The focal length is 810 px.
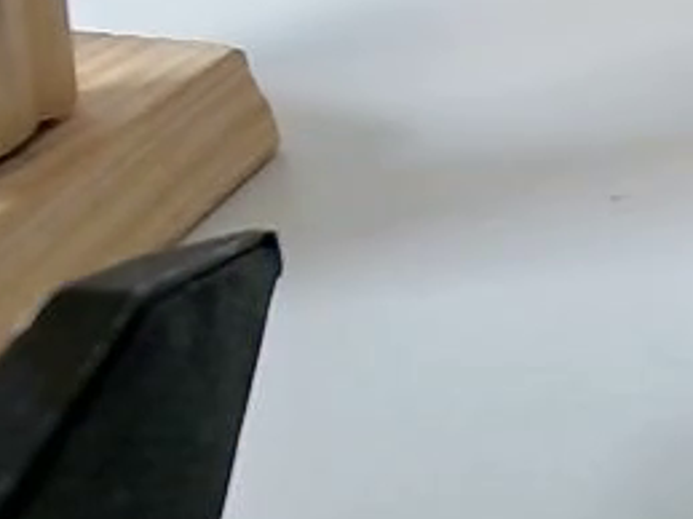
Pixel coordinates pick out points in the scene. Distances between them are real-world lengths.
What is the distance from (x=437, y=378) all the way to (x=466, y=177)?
5.6 cm

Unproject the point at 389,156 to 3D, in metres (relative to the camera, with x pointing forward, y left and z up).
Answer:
(0.182, -0.010, 0.023)

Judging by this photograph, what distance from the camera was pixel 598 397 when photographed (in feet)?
0.383

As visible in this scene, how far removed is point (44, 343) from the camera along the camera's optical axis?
72 millimetres

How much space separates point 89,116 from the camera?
0.545 ft

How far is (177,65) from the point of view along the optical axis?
17.9 centimetres

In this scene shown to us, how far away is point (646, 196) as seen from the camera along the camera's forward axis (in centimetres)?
15.1

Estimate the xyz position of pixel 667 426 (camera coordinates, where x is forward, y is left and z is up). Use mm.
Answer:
(110, -45, -24)

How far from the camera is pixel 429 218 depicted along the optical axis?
0.526 ft

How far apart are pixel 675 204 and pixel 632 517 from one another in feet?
0.227

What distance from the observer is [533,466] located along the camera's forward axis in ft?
0.362

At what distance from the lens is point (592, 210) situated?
15.2 centimetres

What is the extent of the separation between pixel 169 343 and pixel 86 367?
0.011 m

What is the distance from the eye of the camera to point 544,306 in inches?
5.27

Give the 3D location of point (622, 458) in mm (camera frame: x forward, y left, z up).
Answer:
(108, -37, -27)
